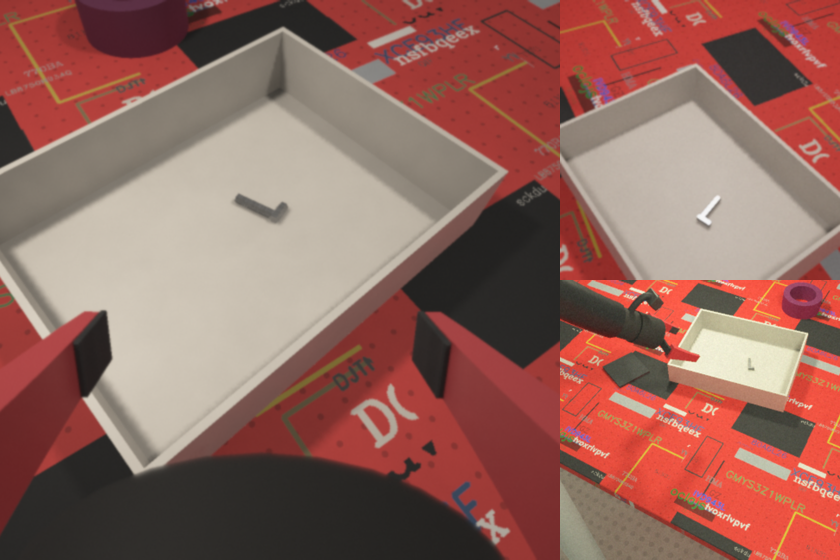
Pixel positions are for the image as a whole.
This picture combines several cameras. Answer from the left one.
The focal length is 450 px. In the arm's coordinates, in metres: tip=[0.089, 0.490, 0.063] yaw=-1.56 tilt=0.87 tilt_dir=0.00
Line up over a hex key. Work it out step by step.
Hex key: pixel (263, 209)
Going straight down, the gripper lands at: (258, 438)
Gap right in the picture ≈ 0.003 m
Gap up in the picture ≈ 0.172 m
Picture right, in the arm's axes = (cos(yaw), sin(yaw)) = (cos(-1.56), sin(-1.56)) = (0.011, -1.000)
Picture up, in the arm's axes = (-sin(yaw), cos(yaw)) = (1.000, 0.011)
Move = gap right · picture right + gap up · picture up = 0.003 · (0.011, -1.000) + 0.172 · (1.000, 0.011) = (0.172, -0.001) m
Goal = tip + move = (0.089, 0.490) + (0.172, -0.001) = (0.261, 0.489) m
Distance to move = √(0.172² + (-0.001)²) = 0.172 m
Lined up already (within 0.02 m)? 0.172 ≥ 0.02, so no
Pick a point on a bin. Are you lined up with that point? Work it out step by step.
Bin: pixel (214, 257)
Going straight down, the gripper lands at: (258, 438)
Gap right in the picture ≈ -0.035 m
Gap up in the picture ≈ 0.130 m
Picture right, in the arm's axes = (cos(yaw), sin(yaw)) = (cos(-1.56), sin(-1.56)) = (0.011, -1.000)
Picture up, in the arm's axes = (-sin(yaw), cos(yaw)) = (1.000, 0.011)
Move = gap right · picture right + gap up · picture up = -0.035 · (0.011, -1.000) + 0.130 · (1.000, 0.011) = (0.130, 0.036) m
Goal = tip + move = (0.089, 0.490) + (0.130, 0.036) = (0.219, 0.526) m
Distance to move = √(0.130² + 0.036²) = 0.135 m
Lined up (within 0.02 m)? 0.135 ≥ 0.02, so no
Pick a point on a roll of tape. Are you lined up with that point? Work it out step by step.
Roll of tape: pixel (133, 26)
Going straight down, the gripper lands at: (258, 438)
Gap right in the picture ≈ -0.125 m
Gap up in the picture ≈ 0.382 m
Picture right, in the arm's axes = (cos(yaw), sin(yaw)) = (cos(-1.56), sin(-1.56)) = (0.011, -1.000)
Picture up, in the arm's axes = (-sin(yaw), cos(yaw)) = (1.000, 0.011)
Move = gap right · picture right + gap up · picture up = -0.125 · (0.011, -1.000) + 0.382 · (1.000, 0.011) = (0.381, 0.129) m
Goal = tip + move = (0.089, 0.490) + (0.381, 0.129) = (0.470, 0.619) m
Distance to move = √(0.381² + 0.129²) = 0.402 m
Lined up (within 0.02 m)? 0.402 ≥ 0.02, so no
